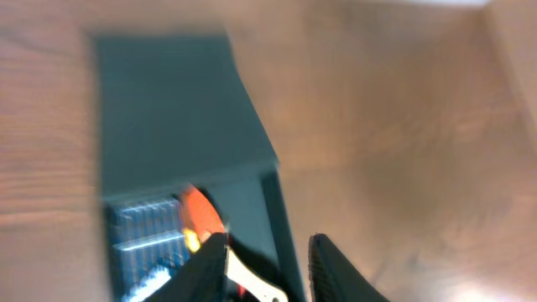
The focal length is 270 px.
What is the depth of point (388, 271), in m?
0.44
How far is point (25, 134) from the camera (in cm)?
31.7
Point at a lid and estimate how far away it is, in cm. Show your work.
Position in the image: (183, 132)
Opposite edges: (101, 117), (254, 112)
Size in pixels = √((254 − 101)² + (117 − 112)²) = 153 px
Real size ≈ 18.2 cm
Distance from the camera = focal length × real size / size in pixels = 270 × 18.2 / 153 = 32.1 cm
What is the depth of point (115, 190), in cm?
26.5
